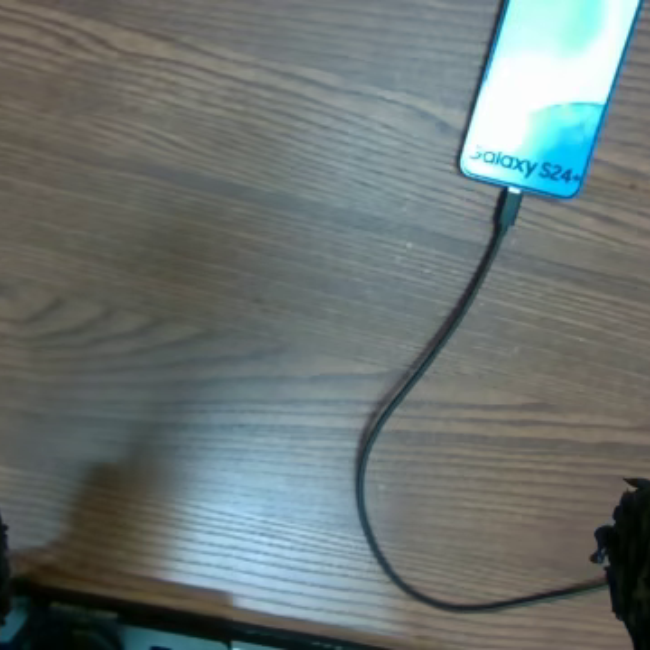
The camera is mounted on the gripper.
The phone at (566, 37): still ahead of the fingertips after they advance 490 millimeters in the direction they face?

no

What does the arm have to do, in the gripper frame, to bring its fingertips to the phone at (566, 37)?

The gripper should go 15.5 centimeters right, 7.4 centimeters up and 29.9 centimeters forward.

